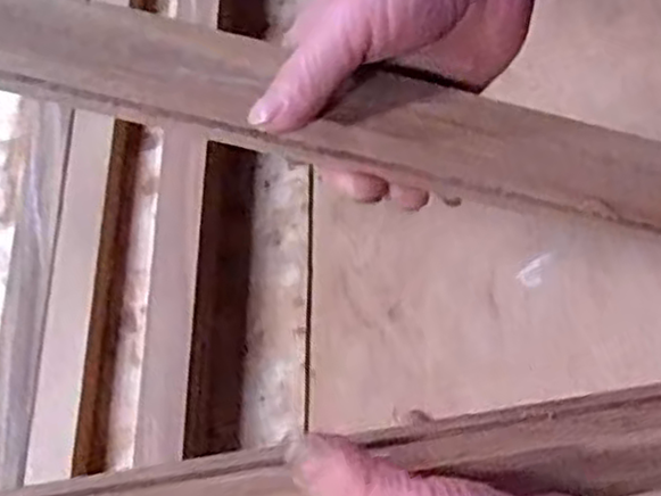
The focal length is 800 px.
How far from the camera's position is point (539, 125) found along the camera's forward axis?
326 millimetres

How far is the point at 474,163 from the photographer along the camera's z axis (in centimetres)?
32.2

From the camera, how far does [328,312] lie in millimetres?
669

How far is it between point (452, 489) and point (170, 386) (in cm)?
36.0

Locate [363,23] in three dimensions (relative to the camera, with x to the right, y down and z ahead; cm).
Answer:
(1.3, -8.3, 29.4)

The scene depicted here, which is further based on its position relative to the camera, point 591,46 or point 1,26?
point 591,46

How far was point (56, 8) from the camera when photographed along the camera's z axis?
12.87 inches

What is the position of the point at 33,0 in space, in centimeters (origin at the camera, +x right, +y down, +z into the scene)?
(-11.5, -9.8, 32.7)

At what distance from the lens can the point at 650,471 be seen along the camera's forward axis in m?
0.327

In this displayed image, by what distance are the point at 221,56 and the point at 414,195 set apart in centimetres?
9.7

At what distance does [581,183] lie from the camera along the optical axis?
322 millimetres

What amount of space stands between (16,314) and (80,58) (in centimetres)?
39.9

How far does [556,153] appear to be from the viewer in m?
0.323

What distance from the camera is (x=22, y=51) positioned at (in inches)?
12.45

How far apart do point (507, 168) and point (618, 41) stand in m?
0.444

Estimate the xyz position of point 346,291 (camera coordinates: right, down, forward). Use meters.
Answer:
(0.016, 0.036, 0.671)

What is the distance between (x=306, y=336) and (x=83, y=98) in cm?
36.6

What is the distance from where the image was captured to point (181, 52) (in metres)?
0.325

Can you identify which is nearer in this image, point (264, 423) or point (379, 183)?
point (379, 183)

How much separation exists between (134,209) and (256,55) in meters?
0.403
